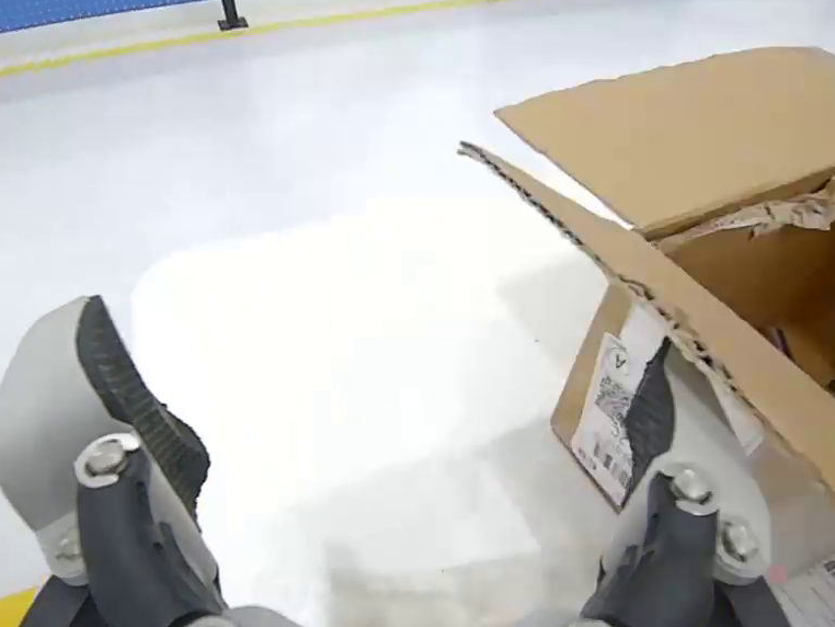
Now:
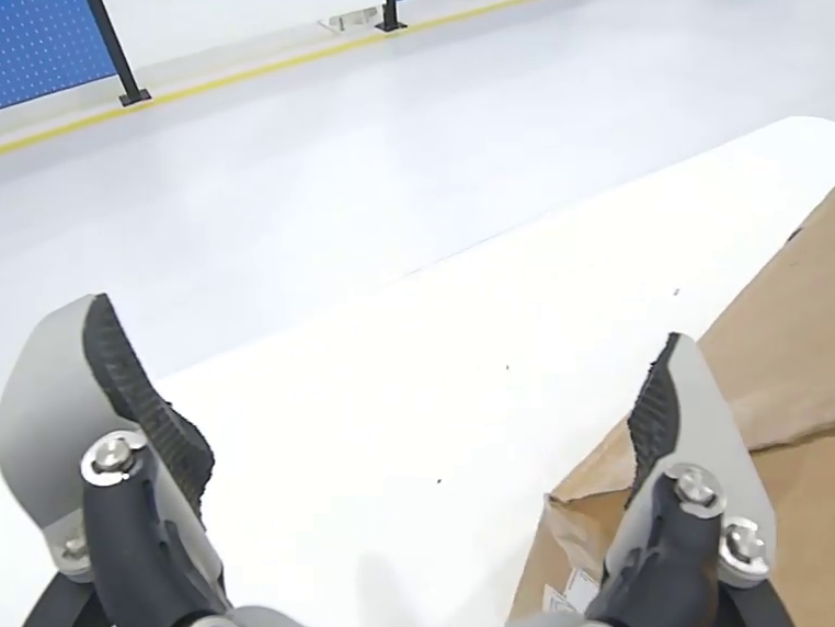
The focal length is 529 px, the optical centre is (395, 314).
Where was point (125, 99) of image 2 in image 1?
[223, 23]
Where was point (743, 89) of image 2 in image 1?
out of view
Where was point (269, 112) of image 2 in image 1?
[359, 56]
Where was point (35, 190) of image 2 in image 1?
[129, 96]
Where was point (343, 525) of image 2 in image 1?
[443, 360]
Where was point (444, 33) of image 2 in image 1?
[546, 5]
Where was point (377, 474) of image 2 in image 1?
[476, 327]
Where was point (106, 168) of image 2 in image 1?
[198, 86]
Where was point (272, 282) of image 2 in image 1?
[343, 215]
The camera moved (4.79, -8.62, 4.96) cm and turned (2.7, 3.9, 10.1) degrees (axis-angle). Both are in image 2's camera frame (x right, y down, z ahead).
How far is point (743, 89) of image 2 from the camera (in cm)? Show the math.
In image 1: out of view, so can't triangulate
Estimated depth ≈ 212.6 cm
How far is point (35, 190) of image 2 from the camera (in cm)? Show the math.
In image 1: (129, 96)
Lens distortion: too large to triangulate
Estimated depth ≈ 193.9 cm
